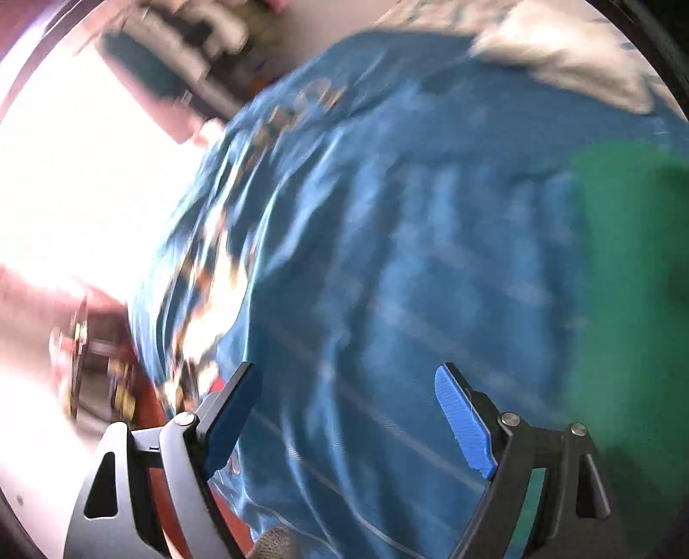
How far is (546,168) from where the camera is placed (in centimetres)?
17.5

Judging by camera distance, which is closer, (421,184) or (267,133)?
(421,184)

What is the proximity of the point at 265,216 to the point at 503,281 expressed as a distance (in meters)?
0.25

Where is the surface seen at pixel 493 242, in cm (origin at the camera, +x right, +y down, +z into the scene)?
(11.5, -3.7, 17.8)

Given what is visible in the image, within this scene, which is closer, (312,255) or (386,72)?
(312,255)

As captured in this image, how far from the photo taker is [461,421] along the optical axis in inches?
3.15

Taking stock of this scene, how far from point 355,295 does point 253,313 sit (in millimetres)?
93

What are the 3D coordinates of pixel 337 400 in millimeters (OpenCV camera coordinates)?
(-4, 80, 181)

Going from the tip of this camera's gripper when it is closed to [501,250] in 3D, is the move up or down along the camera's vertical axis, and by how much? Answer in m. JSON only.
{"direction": "up", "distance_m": 0.066}

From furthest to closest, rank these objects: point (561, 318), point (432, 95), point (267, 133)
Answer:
point (267, 133)
point (432, 95)
point (561, 318)

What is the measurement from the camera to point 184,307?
0.930 ft

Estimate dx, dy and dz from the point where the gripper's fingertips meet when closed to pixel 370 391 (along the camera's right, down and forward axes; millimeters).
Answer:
(20, 36, 44)

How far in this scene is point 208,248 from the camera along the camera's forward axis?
304mm

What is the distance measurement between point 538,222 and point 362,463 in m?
0.23

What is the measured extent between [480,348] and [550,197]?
5.94 inches

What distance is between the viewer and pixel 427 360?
0.17 metres

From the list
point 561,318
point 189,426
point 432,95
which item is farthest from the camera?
point 432,95

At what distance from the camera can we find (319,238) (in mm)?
242

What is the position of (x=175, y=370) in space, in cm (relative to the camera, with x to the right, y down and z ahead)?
(-20.1, 9.5, 26.0)

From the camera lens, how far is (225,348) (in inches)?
9.09

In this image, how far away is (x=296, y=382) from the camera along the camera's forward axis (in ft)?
0.65

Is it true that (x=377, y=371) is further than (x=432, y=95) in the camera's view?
No

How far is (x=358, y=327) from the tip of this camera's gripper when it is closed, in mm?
67

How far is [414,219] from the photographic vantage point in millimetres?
212

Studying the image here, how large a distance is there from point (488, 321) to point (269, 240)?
0.711ft

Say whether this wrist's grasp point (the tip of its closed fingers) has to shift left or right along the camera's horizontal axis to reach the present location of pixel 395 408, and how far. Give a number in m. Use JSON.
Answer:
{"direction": "right", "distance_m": 0.036}

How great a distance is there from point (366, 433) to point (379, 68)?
506mm
